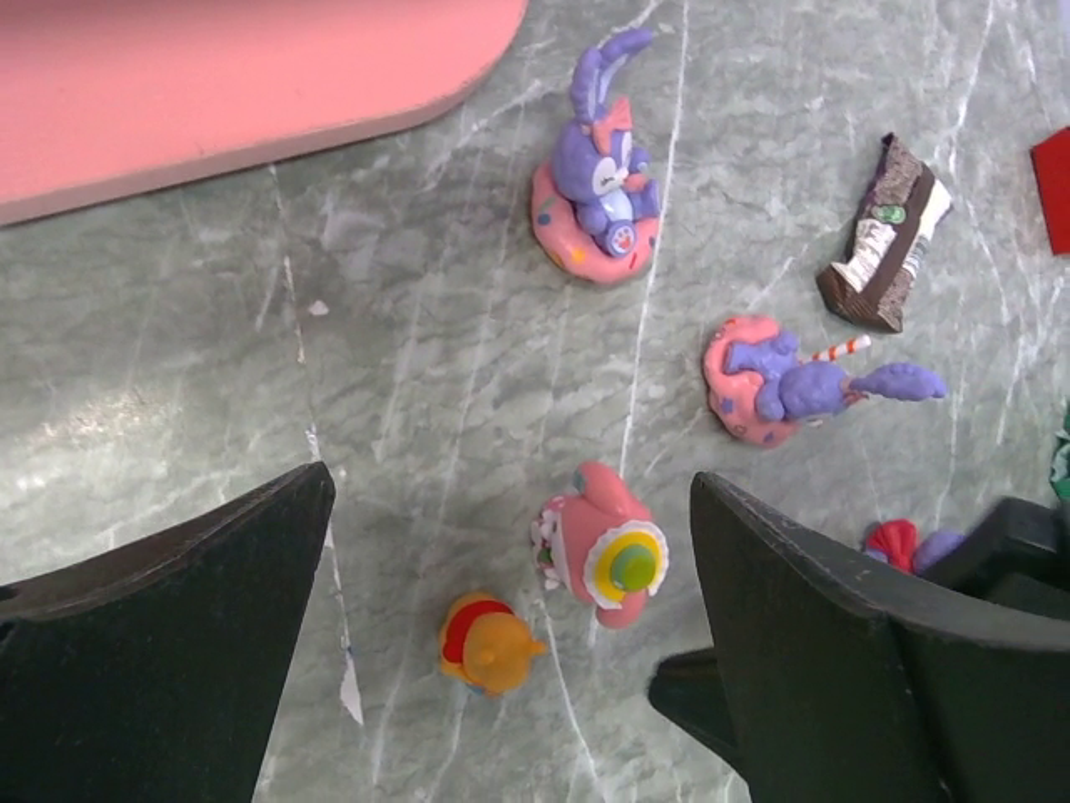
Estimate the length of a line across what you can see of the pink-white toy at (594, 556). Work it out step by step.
Physical size: about 3.9 cm
Edges: (569, 590), (637, 500)
Size in the image = sqrt((637 - 569)^2 + (590 - 500)^2) = 113 px
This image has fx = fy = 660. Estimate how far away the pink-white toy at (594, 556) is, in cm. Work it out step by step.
Depth = focal length * physical size / size in the image = 660 * 3.9 / 113 = 22.8 cm
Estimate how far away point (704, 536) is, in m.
0.136
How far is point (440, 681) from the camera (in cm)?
24.8
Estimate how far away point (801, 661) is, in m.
0.087
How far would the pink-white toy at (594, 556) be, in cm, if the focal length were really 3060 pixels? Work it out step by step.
Depth = focal length * physical size / size in the image = 3060 * 3.9 / 113 = 105.6 cm
